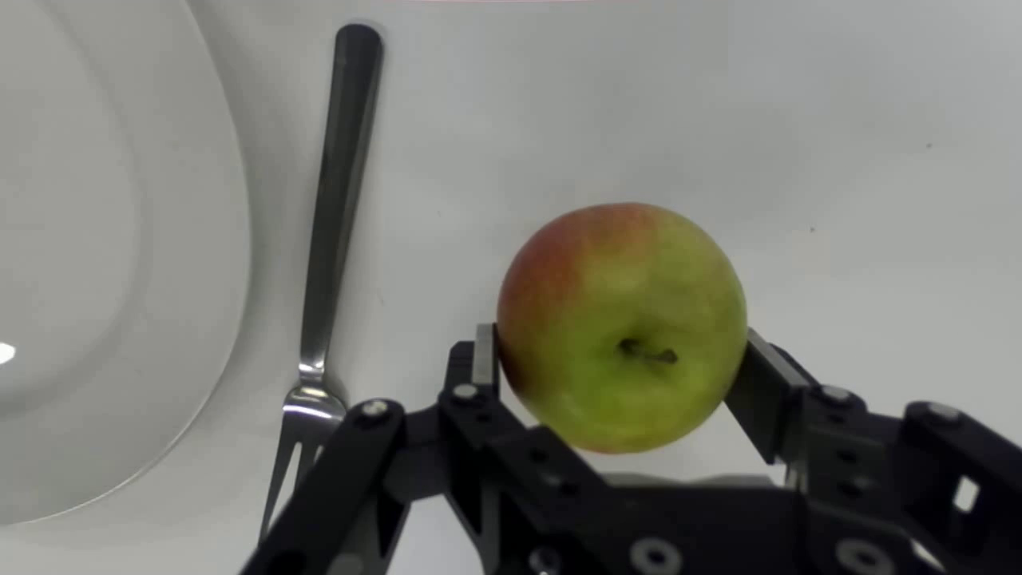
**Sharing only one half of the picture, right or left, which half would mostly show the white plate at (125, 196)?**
left

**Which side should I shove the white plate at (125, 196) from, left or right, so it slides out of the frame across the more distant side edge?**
left

